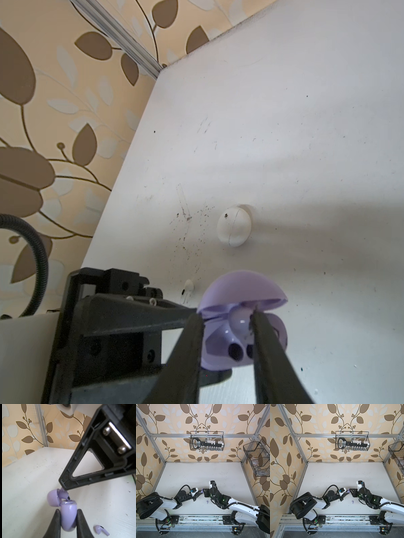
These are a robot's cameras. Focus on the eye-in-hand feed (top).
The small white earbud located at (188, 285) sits 31.4 cm from the camera.
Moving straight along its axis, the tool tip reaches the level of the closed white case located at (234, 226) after 17.9 cm.
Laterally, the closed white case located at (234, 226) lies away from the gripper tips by 1.3 cm right.
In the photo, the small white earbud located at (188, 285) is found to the left of the gripper.
